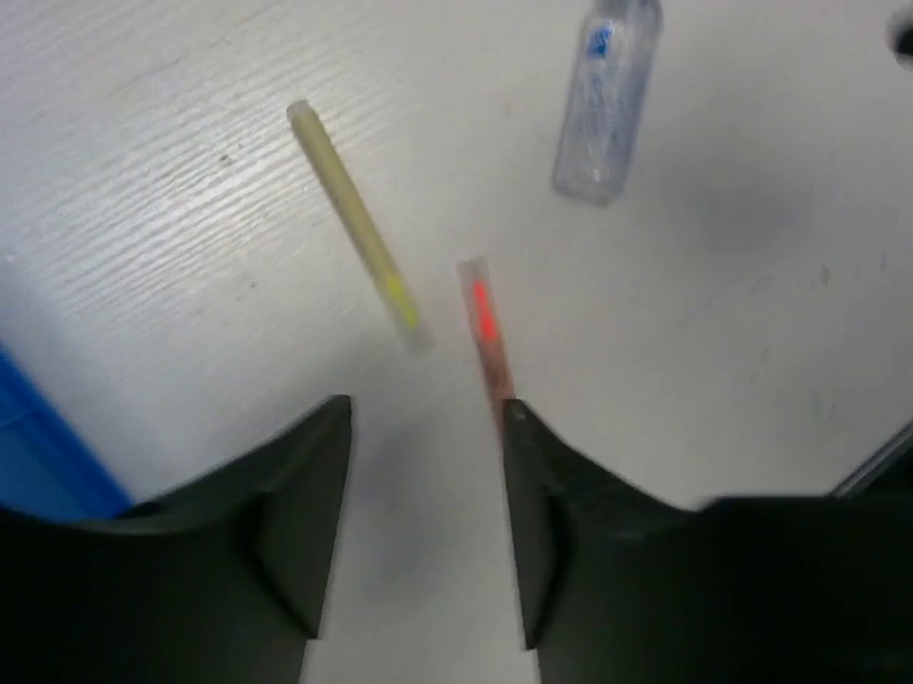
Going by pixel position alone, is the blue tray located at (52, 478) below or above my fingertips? The blue tray located at (52, 478) appears below the fingertips in the picture.
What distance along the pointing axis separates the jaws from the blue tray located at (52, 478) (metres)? Something like 0.010 metres.
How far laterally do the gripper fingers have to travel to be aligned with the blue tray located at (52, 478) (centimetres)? 14.1 centimetres left, more or less.
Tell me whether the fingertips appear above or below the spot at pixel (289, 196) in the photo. The fingertips appear below the spot at pixel (289, 196) in the photo.
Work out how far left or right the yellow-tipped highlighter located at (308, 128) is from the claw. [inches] Roughly 2.1 inches left.
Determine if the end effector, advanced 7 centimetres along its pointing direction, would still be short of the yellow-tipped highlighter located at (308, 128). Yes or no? Yes
